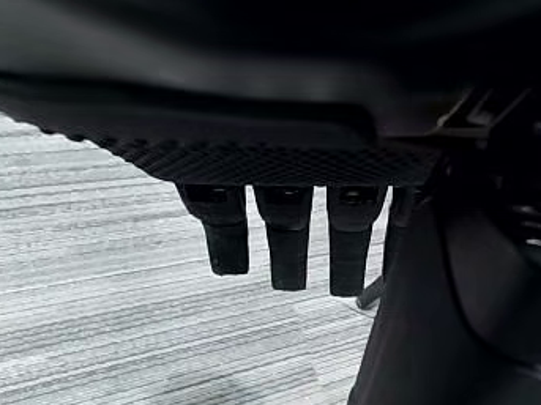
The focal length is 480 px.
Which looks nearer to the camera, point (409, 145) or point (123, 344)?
point (409, 145)

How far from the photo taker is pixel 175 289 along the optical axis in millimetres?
562

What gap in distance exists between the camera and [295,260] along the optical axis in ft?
0.540

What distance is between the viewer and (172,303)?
55.5cm

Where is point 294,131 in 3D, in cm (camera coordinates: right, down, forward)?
(0.3, -0.9, 6.3)

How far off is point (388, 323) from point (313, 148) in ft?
0.089

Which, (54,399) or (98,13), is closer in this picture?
(98,13)

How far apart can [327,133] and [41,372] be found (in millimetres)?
534

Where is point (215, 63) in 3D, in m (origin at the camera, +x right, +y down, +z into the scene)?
(-0.006, -0.015, 0.055)

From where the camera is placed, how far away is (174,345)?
53.7cm

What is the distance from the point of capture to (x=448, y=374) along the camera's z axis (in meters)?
0.052

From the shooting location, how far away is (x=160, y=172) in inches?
3.51

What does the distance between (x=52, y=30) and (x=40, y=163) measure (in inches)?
22.75

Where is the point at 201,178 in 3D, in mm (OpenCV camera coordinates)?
(-12, -4, 90)

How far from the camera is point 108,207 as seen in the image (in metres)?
0.581

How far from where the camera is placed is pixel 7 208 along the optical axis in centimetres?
55.8

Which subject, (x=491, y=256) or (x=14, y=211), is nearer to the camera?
(x=491, y=256)

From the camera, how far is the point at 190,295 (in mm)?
562

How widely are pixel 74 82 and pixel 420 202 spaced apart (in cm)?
4.3

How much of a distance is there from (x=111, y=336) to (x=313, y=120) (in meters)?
0.525

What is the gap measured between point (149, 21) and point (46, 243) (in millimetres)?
552
